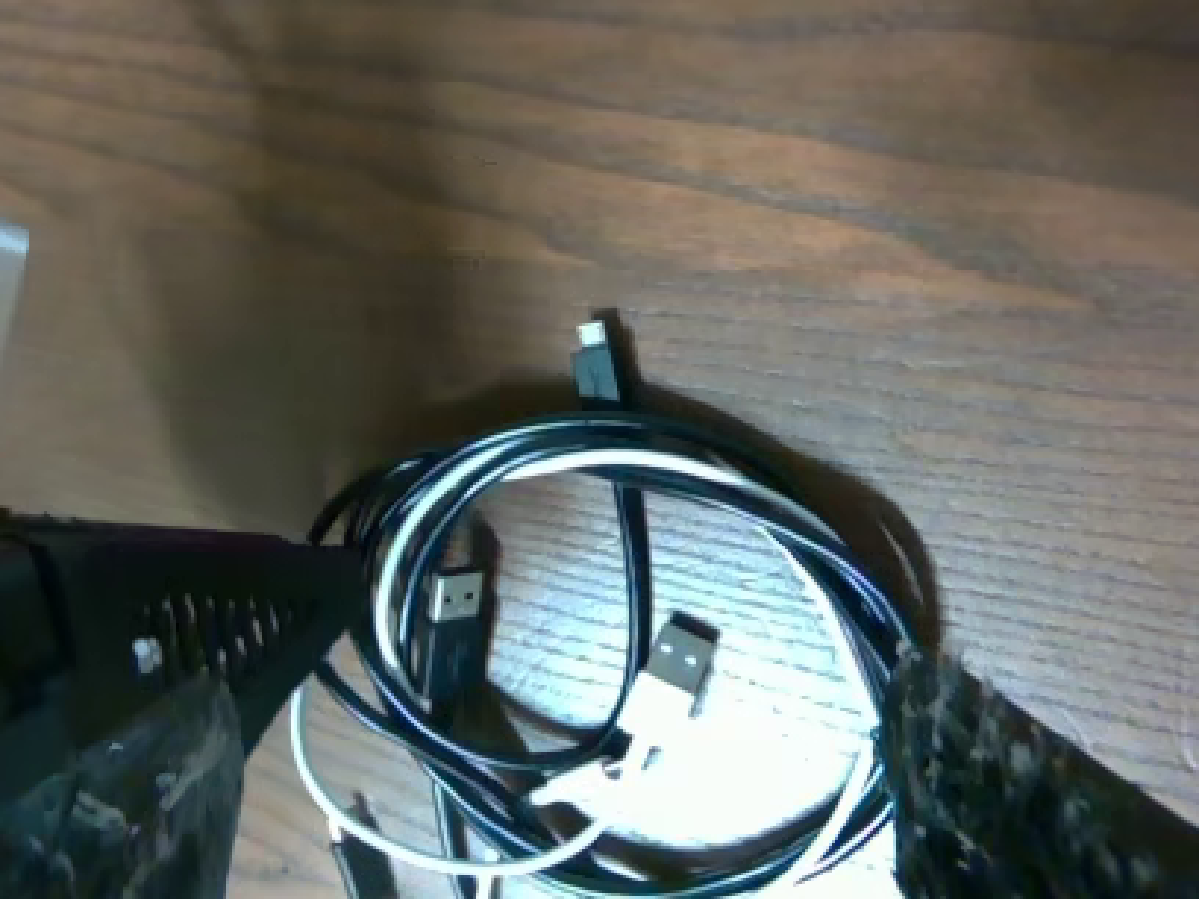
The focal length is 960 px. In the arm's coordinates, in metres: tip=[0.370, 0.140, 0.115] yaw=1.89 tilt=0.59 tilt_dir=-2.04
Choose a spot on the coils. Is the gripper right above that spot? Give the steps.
Coils: at (636, 633)
Going straight down, the gripper lands at: (783, 571)
Error right in the image ≈ -0.033 m
Error up in the image ≈ -0.017 m
Image right, in the arm's axes = (cos(yaw), sin(yaw)) = (cos(1.89), sin(1.89)) = (-0.314, 0.949)
Image up, in the arm's axes = (-sin(yaw), cos(yaw)) = (-0.949, -0.314)
Move = error right * image right + error up * image up = -0.033 * (-0.314, 0.949) + (-0.017) * (-0.949, -0.314) = (0.026, -0.026) m
Target = tip + move = (0.370, 0.140) + (0.026, -0.026) = (0.396, 0.114) m
Length of the move = sqrt(0.026^2 + (-0.026)^2) = 0.037 m
Lined up (within 0.02 m)? 0.037 >= 0.02, so no
